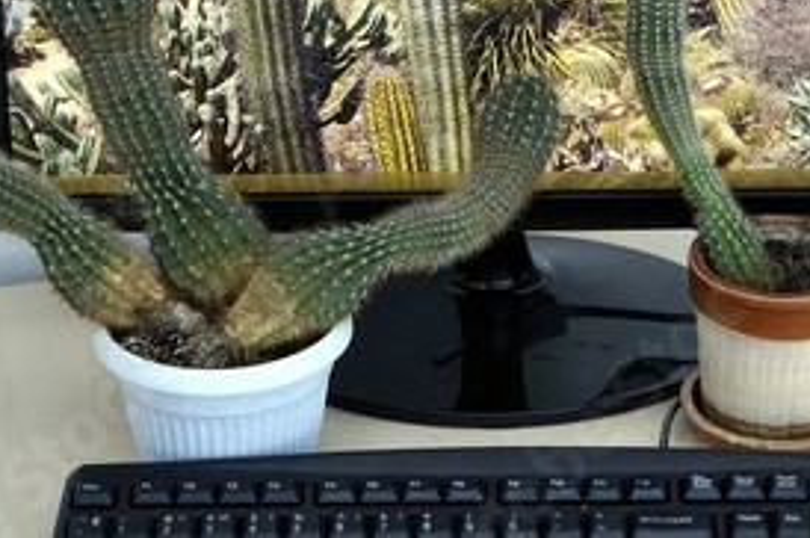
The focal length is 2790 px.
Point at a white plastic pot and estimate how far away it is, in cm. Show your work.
Pixel: (226, 400)
Edges: (125, 406), (326, 394)
Size in the image = √((326 - 125)² + (406 - 394)²) = 201 px
Actual size ≈ 9.6 cm
Distance = focal length · actual size / size in the image = 2790 · 9.6 / 201 = 133.3 cm
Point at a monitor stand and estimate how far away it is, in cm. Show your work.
Pixel: (521, 338)
Edges: (335, 365), (690, 311)
Size in the image = √((690 - 335)² + (365 - 311)²) = 359 px
Actual size ≈ 19.1 cm
Distance = focal length · actual size / size in the image = 2790 · 19.1 / 359 = 148.4 cm
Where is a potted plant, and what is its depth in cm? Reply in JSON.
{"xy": [190, 220], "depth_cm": 130.9}
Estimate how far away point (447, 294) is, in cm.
152.5
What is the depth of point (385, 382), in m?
1.438
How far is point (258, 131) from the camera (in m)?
1.439
